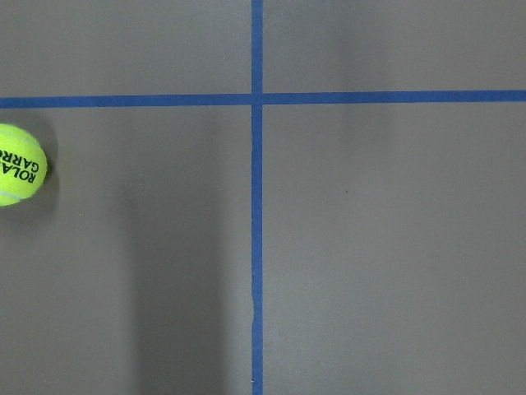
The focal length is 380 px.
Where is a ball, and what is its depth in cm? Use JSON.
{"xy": [22, 156], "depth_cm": 30.7}
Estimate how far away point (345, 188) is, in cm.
34.7
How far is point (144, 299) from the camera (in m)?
0.36
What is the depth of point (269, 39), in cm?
34.3
